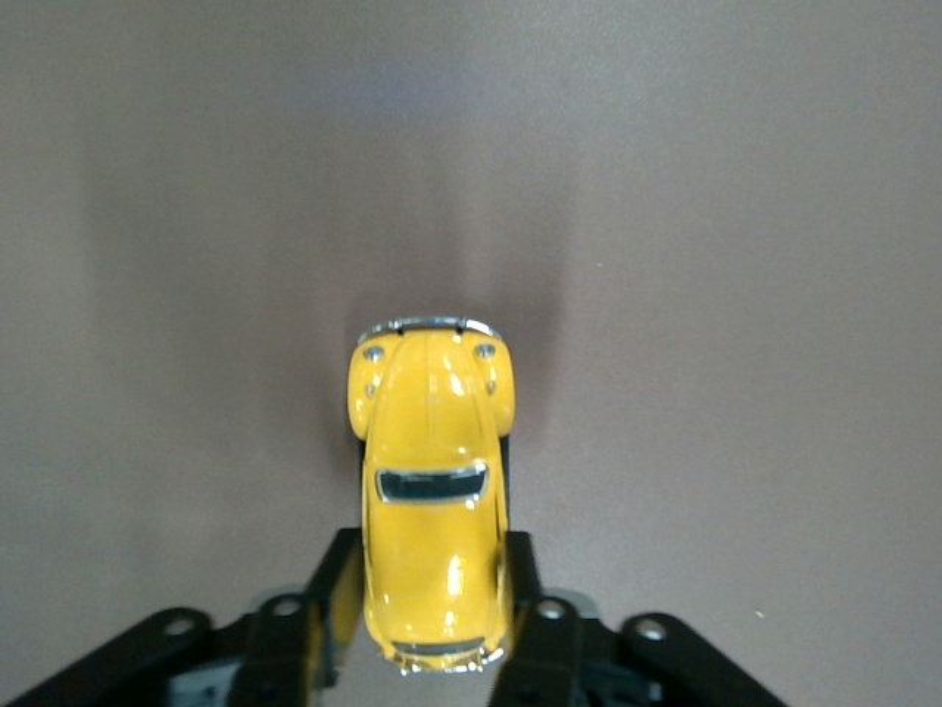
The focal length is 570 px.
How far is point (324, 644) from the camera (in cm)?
12.1
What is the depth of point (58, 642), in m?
0.178
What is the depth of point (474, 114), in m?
0.156
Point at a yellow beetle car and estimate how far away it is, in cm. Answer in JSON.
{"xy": [430, 383], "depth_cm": 14.1}
